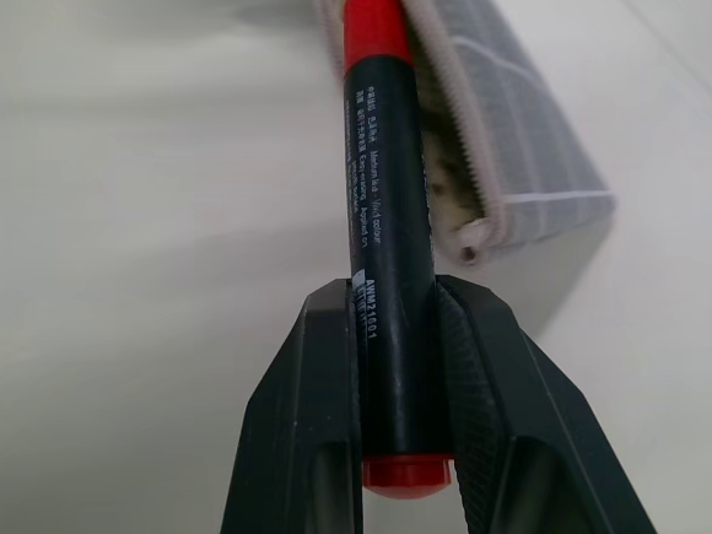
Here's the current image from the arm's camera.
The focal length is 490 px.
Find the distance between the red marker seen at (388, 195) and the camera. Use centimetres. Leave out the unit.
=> 9.7
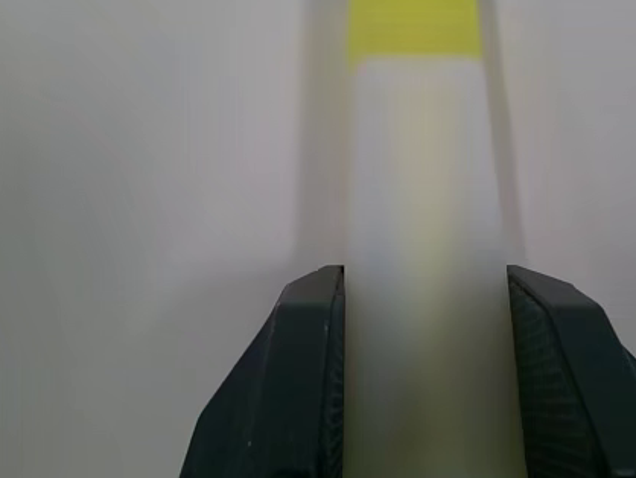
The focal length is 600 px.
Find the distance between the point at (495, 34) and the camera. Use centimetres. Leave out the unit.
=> 12.6
